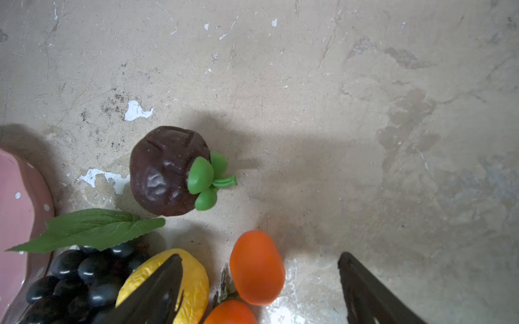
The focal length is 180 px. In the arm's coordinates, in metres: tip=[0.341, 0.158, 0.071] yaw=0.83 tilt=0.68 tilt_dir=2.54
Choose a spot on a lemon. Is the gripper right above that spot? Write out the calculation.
Lemon: pixel (195, 280)
Going straight down, the gripper lands at: (263, 253)
Gap right in the image ≈ -0.048 m
Gap up in the image ≈ -0.020 m
Image right, in the arm's axes = (cos(yaw), sin(yaw)) = (cos(0.83), sin(0.83)) = (0.675, 0.738)
Image up, in the arm's axes = (-sin(yaw), cos(yaw)) = (-0.738, 0.675)
Move = gap right · image right + gap up · image up = -0.048 · (0.675, 0.738) + (-0.020) · (-0.738, 0.675) = (-0.018, -0.049) m
Goal = tip + move = (0.341, 0.158) + (-0.018, -0.049) = (0.323, 0.109) m
Length of the move = √((-0.018)² + (-0.049)²) = 0.052 m
Lined up (within 0.02 m)? 0.052 ≥ 0.02, so no
